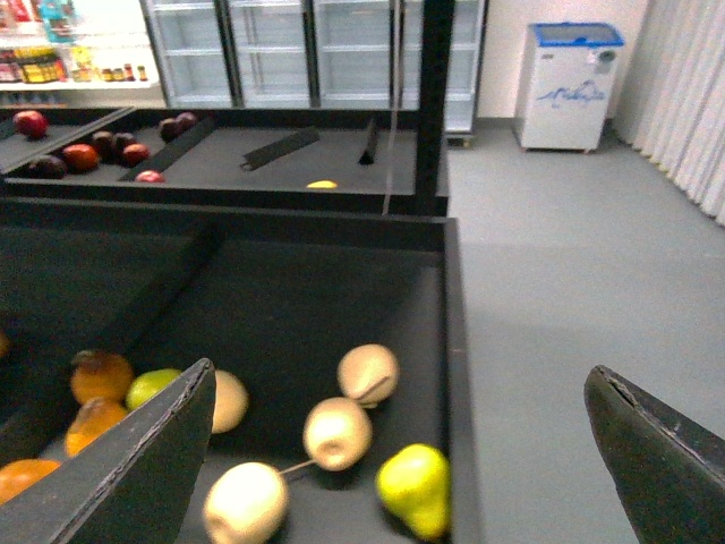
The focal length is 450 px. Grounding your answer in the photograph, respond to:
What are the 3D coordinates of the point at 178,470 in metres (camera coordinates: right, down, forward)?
(-0.034, 0.036, 0.083)

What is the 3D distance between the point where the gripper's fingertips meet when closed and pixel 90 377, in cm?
61.2

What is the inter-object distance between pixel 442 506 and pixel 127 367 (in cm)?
45.7

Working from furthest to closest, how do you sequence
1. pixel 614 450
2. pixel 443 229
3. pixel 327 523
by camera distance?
pixel 443 229 > pixel 327 523 > pixel 614 450

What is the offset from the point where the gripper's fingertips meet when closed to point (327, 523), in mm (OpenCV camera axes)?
(-44, 232, 365)

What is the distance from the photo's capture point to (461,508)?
0.413 m

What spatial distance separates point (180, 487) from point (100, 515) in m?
0.022

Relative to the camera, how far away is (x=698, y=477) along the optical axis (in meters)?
0.070

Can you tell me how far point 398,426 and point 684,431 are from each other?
520 mm

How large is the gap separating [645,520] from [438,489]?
0.390 meters

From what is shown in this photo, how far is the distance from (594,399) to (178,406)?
0.085 metres

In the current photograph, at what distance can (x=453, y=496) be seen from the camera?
0.428 m

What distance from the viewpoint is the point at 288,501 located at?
0.471 meters

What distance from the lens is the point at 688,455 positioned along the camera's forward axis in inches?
2.82

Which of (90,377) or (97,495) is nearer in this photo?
(97,495)

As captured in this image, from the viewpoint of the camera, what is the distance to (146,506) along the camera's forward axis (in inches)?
2.92

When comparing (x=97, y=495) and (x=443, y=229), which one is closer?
(x=97, y=495)

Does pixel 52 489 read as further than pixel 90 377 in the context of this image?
No

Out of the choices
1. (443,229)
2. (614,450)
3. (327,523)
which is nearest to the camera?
(614,450)

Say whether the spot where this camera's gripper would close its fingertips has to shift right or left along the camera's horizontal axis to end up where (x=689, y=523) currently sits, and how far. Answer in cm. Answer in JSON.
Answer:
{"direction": "right", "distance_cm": 4.5}

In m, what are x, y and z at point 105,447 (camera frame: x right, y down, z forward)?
(-0.041, 0.027, 0.071)

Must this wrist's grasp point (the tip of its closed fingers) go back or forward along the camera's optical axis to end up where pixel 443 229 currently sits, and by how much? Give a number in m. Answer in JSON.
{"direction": "forward", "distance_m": 0.789}

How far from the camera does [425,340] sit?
2.341 feet

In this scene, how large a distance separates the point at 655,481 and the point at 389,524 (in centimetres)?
44.2

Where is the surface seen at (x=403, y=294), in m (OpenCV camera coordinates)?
(0.074, 0.030, 0.813)

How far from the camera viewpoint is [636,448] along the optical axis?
83 millimetres

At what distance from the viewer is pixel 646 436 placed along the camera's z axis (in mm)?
80
